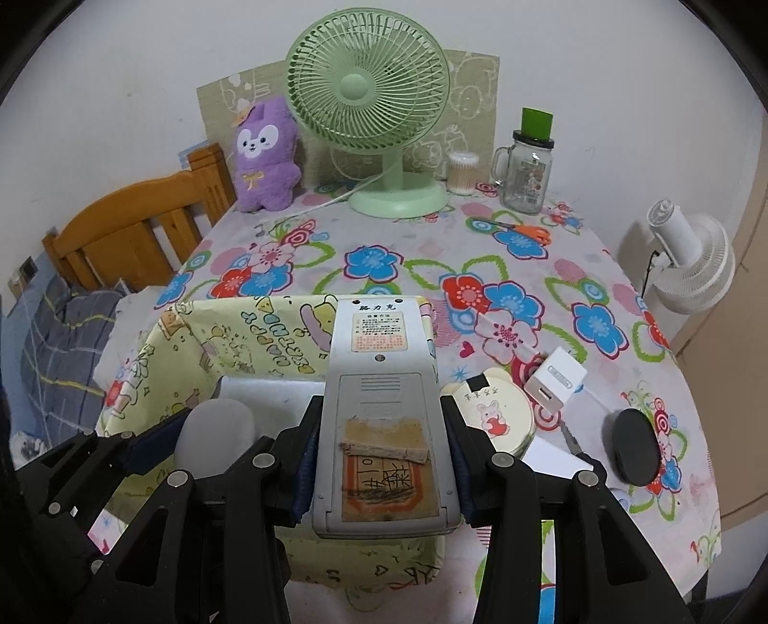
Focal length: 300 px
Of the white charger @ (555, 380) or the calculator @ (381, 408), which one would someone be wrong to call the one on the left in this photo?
The white charger.
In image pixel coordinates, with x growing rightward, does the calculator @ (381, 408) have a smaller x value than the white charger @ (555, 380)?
Yes.
